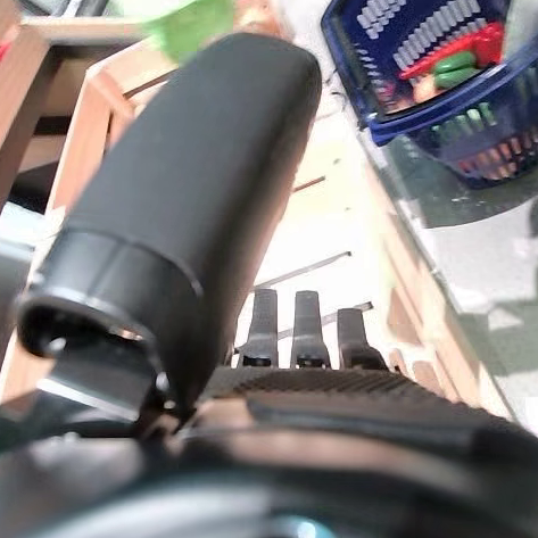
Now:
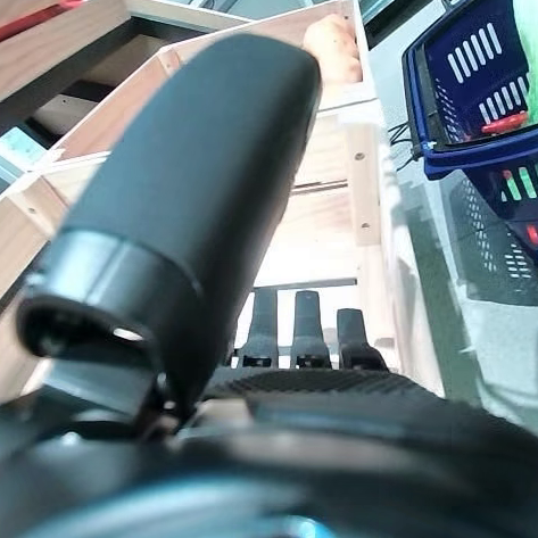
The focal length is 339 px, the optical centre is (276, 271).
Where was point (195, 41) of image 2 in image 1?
[122, 55]
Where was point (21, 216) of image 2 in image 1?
hidden
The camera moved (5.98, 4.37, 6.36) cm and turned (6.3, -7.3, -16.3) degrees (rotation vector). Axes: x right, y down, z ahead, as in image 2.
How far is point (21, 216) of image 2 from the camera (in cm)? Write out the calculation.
In image 1: hidden, so can't triangulate
Depth by eye ≈ 34.0 cm
